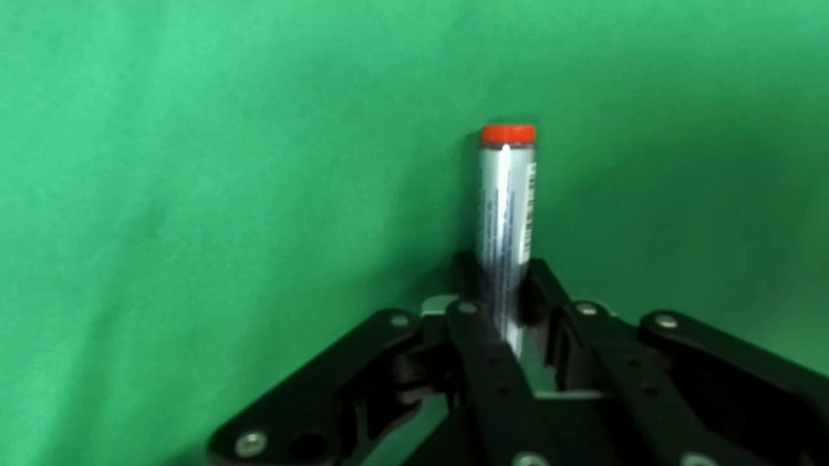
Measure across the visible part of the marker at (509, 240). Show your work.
True span: about 1.7 cm
Opposite edges: (477, 239), (530, 241)
Span in the image = sqrt((530 - 477)^2 + (241 - 239)^2) = 53 px
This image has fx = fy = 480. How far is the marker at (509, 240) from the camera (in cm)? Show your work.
Depth = focal length * true span / span in the image = 480 * 1.7 / 53 = 15.4 cm
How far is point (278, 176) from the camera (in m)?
0.155
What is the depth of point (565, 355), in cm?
12.9
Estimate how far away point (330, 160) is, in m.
0.157
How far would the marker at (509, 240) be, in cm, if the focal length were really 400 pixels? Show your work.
Depth = focal length * true span / span in the image = 400 * 1.7 / 53 = 12.8 cm
